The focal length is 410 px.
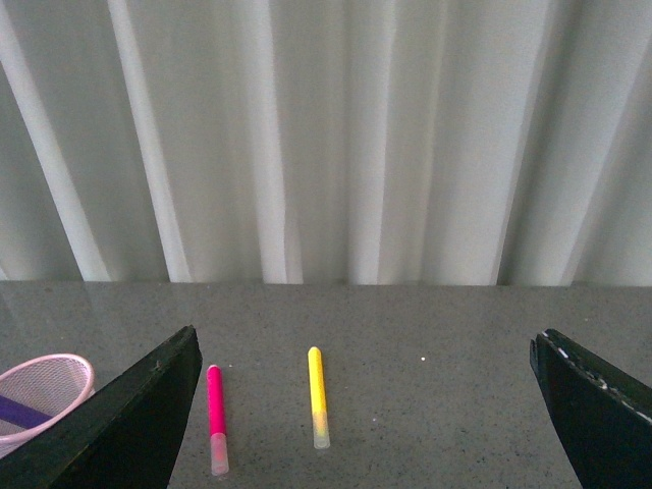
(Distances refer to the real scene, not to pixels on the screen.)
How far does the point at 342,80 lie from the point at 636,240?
0.508m

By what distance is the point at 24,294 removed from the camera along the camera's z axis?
641 mm

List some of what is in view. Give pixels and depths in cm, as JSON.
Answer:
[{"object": "pink pen", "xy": [216, 416], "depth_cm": 42.1}]

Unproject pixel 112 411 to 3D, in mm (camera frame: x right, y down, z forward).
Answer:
(-37, 28, 70)

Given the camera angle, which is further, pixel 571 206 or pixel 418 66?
pixel 571 206

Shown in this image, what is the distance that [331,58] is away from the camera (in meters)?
0.529

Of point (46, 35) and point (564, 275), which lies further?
point (564, 275)

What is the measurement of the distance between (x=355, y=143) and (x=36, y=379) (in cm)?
45.6

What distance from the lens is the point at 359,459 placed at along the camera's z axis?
389 millimetres

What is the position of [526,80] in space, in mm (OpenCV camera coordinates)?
(244, -206, 491)

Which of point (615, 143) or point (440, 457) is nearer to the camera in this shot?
point (440, 457)

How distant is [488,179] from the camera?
22.61 inches

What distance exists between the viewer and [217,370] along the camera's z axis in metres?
0.481

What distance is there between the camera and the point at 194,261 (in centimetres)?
65.0

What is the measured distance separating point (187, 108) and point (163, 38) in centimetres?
8.7

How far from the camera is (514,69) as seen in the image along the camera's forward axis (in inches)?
19.30

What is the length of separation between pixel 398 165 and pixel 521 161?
16.5 cm

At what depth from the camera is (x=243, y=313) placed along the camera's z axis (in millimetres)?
595
